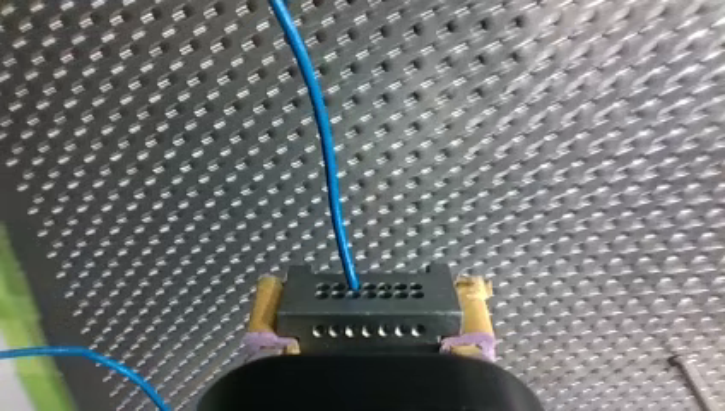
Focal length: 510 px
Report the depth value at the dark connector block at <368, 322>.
Approximately 11.4 cm.

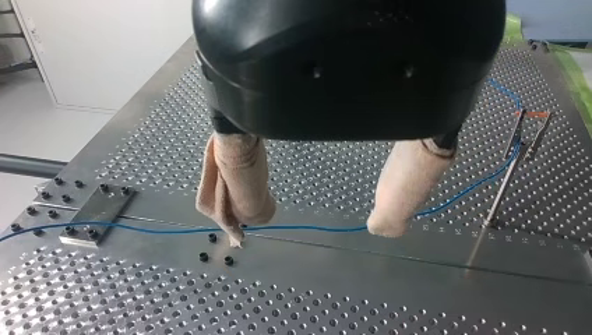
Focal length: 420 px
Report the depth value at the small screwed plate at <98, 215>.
Approximately 53.9 cm.

